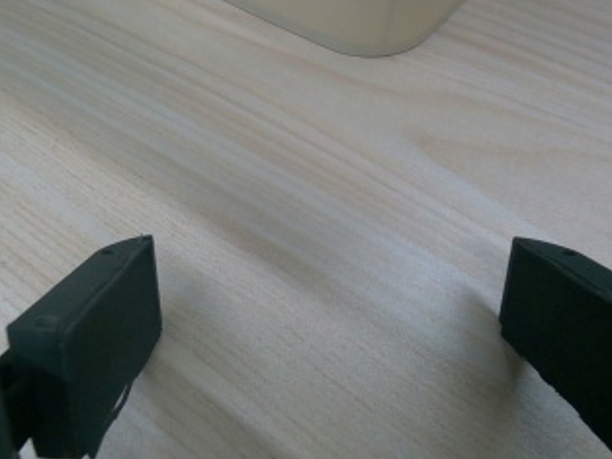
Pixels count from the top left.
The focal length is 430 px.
**If you measured straight from the spot at pixel [90, 260] to the spot at pixel [558, 208] with a ruler, what would you get?**
11.7 centimetres.

**If you measured straight from the spot at pixel [257, 106] to the spot at pixel [450, 256] with a ruler, what would you get?**
7.4 centimetres.

**If you measured straight from the spot at pixel [415, 258] to the spot at pixel [337, 94] with a ruler, what would you get?**
6.1 centimetres.

